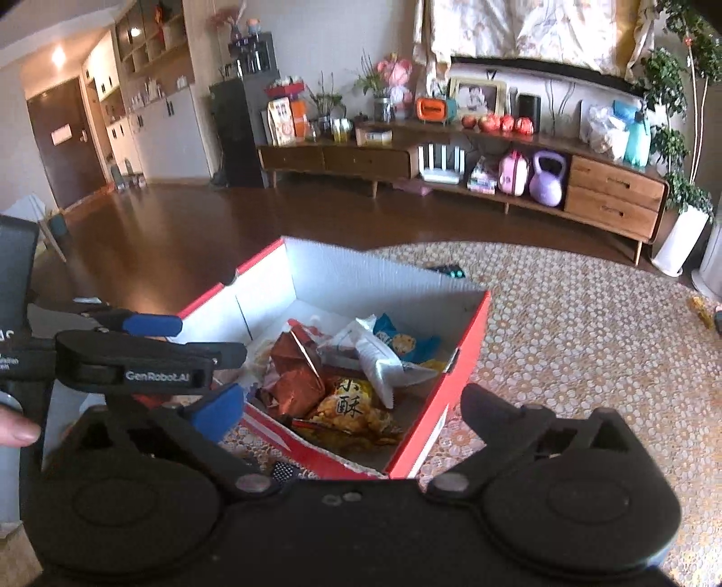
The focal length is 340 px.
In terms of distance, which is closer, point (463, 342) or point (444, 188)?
point (463, 342)

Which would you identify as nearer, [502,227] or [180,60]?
[502,227]

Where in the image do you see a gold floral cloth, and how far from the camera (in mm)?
[587, 343], 378 mm

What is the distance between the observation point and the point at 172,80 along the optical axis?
2469 millimetres

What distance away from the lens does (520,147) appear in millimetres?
1431

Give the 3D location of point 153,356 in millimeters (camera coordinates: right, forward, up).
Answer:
(-100, 145, -24)

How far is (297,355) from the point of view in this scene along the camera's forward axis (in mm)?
293

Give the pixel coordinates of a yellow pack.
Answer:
(350, 407)

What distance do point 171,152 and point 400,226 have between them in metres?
2.69

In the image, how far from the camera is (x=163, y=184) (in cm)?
326.2

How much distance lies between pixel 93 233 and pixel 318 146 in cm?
254.4

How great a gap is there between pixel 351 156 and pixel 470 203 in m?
0.76

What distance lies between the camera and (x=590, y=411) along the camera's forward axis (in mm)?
303

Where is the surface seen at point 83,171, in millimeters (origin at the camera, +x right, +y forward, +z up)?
(-4199, 3635, 2115)

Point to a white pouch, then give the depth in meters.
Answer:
[379,361], 0.287 meters

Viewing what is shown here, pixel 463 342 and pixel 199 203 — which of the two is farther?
pixel 199 203

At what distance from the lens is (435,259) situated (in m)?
0.56

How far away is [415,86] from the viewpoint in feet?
5.40

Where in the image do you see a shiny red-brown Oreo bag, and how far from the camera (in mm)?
(296, 377), 282 mm

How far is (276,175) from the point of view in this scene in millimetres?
2420

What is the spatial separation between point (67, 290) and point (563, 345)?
109.01 inches
